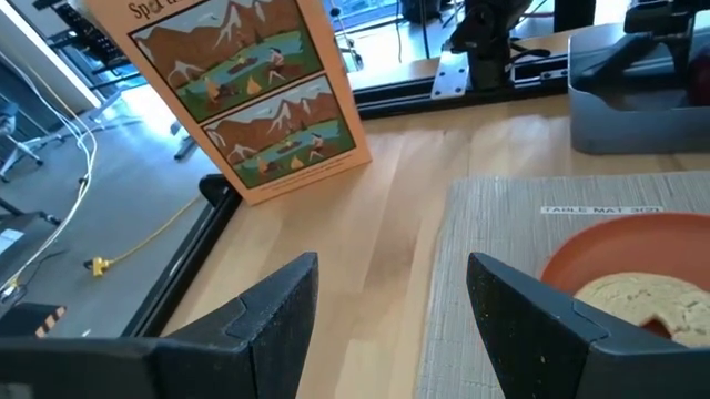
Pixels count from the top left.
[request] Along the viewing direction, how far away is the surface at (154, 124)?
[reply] Roughly 344.9 cm
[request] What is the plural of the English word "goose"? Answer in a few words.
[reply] It's "geese".
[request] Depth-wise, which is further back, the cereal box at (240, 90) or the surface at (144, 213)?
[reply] The surface at (144, 213)
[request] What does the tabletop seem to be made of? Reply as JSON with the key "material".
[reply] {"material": "wood"}
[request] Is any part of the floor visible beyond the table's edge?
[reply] Yes, on the left.
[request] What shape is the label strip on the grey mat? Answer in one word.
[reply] Rectangular
